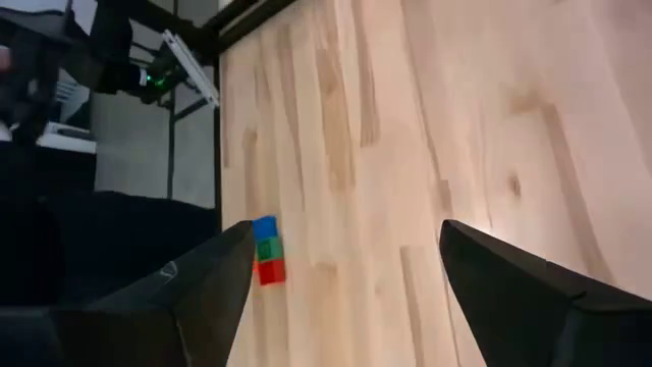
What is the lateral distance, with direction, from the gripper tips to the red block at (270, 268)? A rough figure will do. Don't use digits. left nine centimetres
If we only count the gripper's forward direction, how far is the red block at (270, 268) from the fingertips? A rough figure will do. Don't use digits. twenty-nine centimetres
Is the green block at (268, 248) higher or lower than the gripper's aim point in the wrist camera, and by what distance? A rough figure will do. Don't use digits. down twenty centimetres
